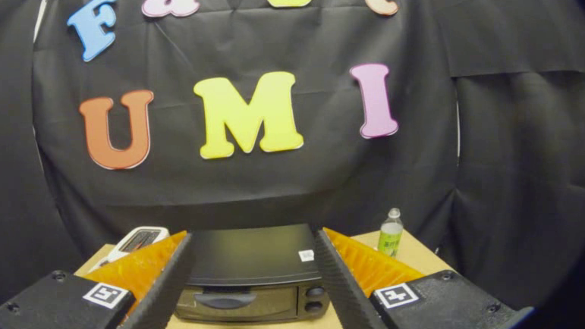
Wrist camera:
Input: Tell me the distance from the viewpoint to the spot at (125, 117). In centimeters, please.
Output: 70 centimeters
